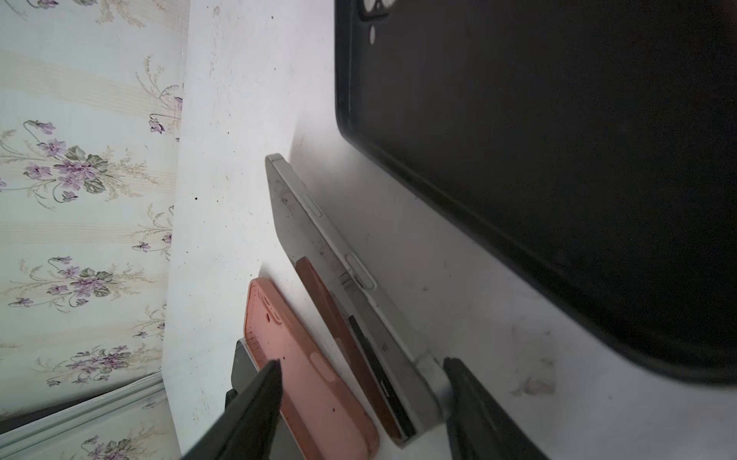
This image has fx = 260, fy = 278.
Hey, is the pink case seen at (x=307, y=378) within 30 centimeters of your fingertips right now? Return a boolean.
true
